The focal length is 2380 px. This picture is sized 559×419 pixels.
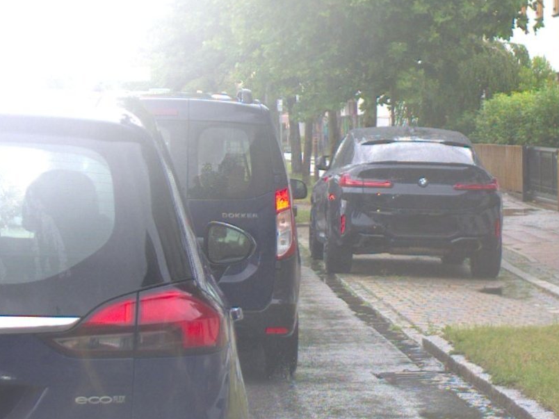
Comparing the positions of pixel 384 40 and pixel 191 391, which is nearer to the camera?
pixel 191 391

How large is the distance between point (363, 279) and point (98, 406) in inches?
775

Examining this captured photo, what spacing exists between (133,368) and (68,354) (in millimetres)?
161

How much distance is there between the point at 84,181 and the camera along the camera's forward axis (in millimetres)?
5691

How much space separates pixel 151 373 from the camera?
226 inches

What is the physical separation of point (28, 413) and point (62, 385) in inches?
4.1

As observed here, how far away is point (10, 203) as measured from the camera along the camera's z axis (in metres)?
5.70

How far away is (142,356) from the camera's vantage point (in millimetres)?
5872

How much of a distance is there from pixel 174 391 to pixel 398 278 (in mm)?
19833

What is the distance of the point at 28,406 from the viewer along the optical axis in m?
5.71

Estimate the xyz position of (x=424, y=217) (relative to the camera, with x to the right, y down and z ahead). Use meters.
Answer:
(1.54, 0.09, 25.45)

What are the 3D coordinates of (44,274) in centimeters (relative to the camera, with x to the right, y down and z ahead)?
(-58, 16, 588)

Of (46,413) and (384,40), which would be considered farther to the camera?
(384,40)

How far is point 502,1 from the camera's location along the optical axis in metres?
37.0

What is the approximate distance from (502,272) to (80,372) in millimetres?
20518

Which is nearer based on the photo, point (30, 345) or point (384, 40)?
point (30, 345)

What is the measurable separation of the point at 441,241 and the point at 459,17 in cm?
1188

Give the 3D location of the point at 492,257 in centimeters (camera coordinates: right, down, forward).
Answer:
(234, 52, 2630)

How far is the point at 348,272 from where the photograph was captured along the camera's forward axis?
26.2m

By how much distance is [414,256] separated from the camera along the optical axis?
1015 inches

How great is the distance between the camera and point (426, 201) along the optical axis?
25.5 metres
